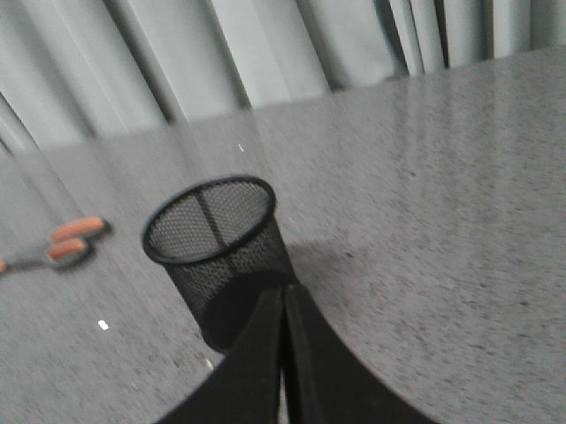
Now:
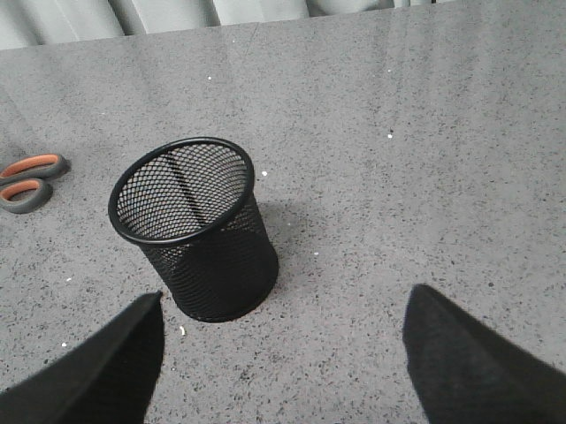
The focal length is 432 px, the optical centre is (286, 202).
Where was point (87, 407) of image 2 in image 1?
on the gripper
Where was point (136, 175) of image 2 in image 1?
[168, 210]
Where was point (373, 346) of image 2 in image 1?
[403, 370]
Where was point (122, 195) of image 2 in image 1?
[154, 227]
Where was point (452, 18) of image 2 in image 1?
[465, 78]
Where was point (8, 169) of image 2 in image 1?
[56, 232]
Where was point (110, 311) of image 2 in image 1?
[142, 353]
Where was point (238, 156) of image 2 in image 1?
[261, 189]
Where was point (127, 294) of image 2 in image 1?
[158, 335]
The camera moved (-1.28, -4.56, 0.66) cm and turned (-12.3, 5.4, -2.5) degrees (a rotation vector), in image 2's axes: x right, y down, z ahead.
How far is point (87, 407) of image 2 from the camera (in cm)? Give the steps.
Same point in image 1: it moves with the camera, so can't triangulate
Depth ≈ 7.2 cm
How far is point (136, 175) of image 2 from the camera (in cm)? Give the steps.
Same point in image 1: (168, 210)
Lens distortion: small
With the camera's turn undone = (168, 210) rotated by (12.3, -5.4, 2.5) degrees = (122, 108)
Disparity in y = 108 − 175 = -67 px
Pixels from centre = 108 − 202 = -94 px
Depth = (focal length × move down − pixels from centre × move ahead) ÷ disparity = (432 × (-4.56) − (-94) × 0.66) ÷ (-67) = (-1969.92 − (-62.04)) ÷ (-67) = -1907.88 ÷ (-67) = 28.5 cm
